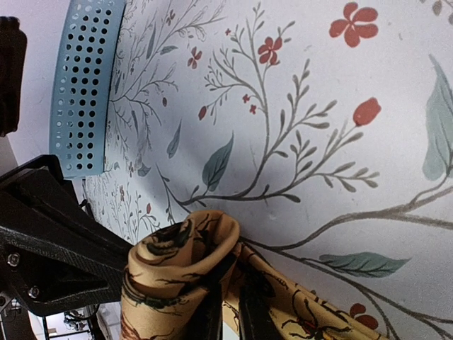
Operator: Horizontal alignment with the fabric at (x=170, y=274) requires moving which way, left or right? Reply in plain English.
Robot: Going by the photo, left.
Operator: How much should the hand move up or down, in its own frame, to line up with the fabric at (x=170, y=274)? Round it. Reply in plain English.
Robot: 3cm up in the tool frame.
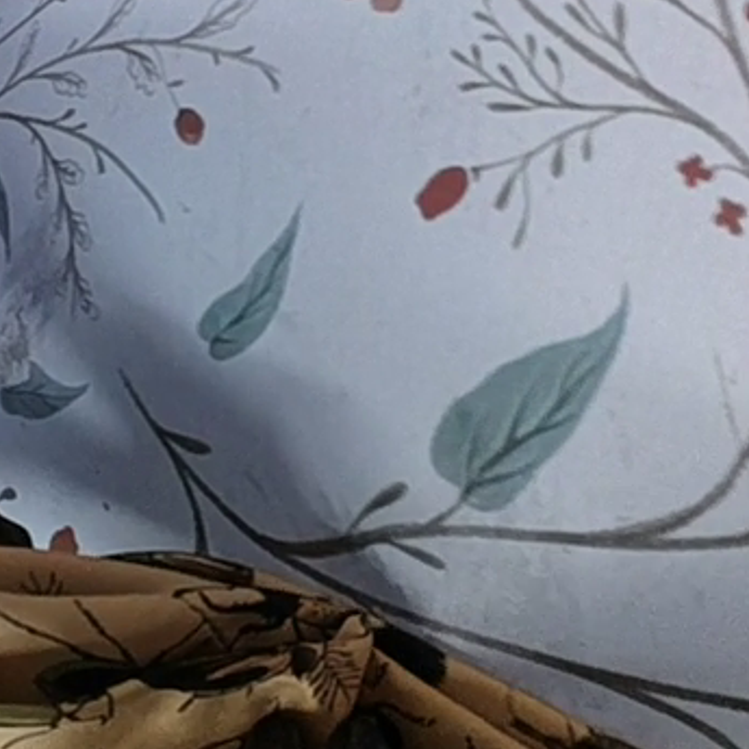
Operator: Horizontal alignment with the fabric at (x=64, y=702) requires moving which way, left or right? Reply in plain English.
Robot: Going by the photo, left.
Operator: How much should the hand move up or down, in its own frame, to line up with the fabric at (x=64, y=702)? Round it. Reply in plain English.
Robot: 2cm up in the tool frame.
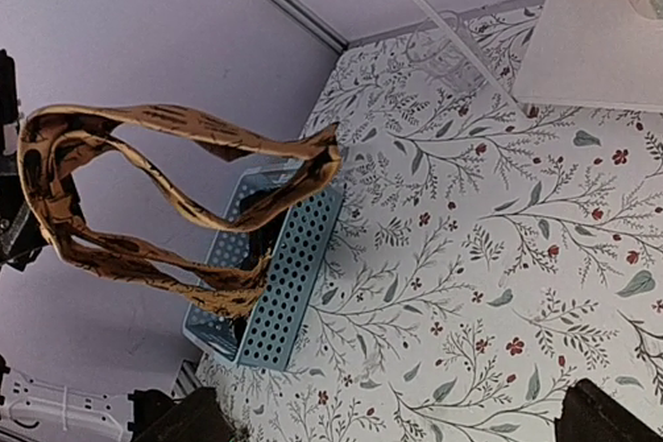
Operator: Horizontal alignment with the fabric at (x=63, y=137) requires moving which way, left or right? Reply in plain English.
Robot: Going by the photo, left.
